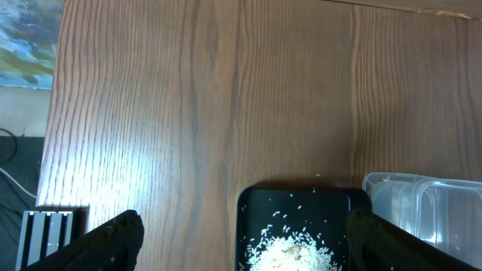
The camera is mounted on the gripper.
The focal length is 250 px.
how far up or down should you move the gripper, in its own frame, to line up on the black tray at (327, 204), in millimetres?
You'd move 184 millimetres down.
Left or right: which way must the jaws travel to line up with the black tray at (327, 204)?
Should be right.
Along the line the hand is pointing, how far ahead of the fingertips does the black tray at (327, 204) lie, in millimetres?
217 millimetres or so.
